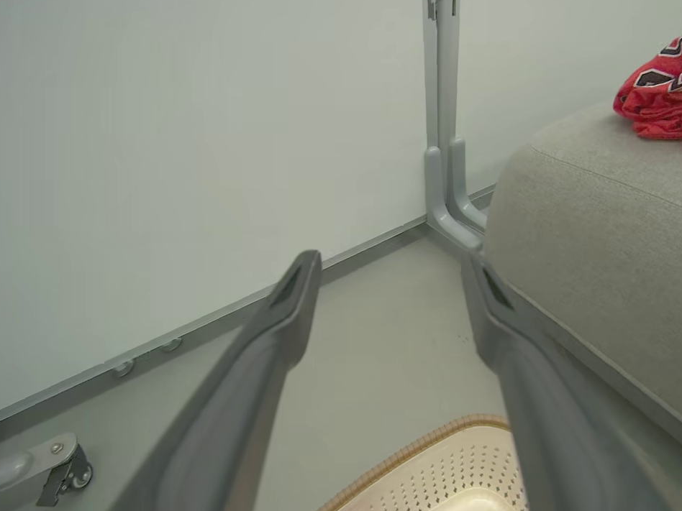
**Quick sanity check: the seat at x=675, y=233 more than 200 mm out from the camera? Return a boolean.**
true

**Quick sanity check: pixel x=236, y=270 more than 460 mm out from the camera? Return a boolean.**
true

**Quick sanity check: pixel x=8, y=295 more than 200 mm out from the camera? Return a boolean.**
true

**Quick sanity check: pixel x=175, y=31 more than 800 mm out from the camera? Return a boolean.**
false

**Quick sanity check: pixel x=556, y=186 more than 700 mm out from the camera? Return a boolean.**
false

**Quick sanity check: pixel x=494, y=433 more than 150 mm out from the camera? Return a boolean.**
true

